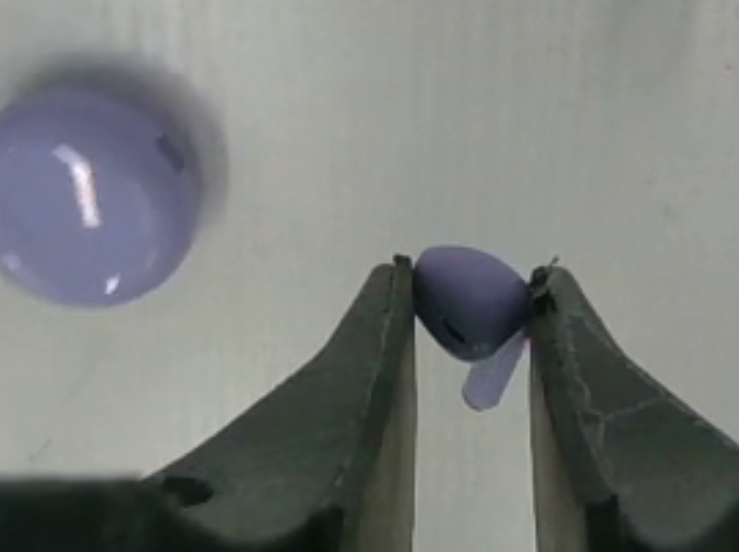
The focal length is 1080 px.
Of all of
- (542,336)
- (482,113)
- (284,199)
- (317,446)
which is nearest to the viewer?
(317,446)

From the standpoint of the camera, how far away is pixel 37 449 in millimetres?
297

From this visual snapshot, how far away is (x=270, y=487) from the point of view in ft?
0.260

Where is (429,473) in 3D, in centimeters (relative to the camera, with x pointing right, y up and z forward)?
(1.6, -5.0, 28.0)

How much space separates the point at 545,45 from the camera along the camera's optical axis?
0.210 meters

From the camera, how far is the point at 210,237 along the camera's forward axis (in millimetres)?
250

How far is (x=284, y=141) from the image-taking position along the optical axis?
23.2 cm

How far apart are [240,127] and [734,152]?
0.105 meters

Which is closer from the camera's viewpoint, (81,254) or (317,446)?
(317,446)

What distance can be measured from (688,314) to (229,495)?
183 millimetres

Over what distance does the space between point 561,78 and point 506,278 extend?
8.7 cm

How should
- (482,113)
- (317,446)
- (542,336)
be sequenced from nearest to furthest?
(317,446)
(542,336)
(482,113)

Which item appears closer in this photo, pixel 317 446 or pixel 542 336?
pixel 317 446

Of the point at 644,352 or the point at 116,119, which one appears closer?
the point at 116,119

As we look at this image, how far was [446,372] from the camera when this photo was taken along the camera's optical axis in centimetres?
26.0

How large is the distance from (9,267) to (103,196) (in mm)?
31

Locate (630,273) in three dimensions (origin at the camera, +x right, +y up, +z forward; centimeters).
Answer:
(5.8, 0.1, 23.7)

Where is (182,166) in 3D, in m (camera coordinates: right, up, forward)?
(-0.039, 0.023, 0.230)

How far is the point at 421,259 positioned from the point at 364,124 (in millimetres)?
89

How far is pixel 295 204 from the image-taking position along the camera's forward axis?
241mm

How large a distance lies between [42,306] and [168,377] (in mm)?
35

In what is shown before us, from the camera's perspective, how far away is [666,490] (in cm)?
7.5

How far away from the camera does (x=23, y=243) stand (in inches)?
9.39
